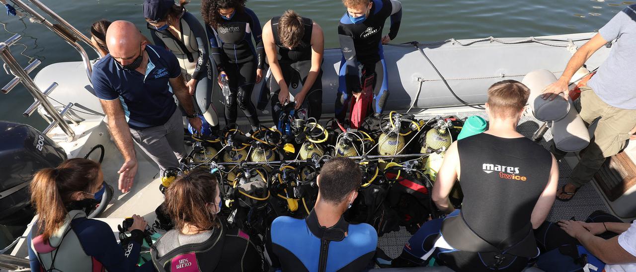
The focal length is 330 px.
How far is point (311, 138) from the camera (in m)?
2.693
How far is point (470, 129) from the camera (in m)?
2.463
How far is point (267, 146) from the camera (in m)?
2.689
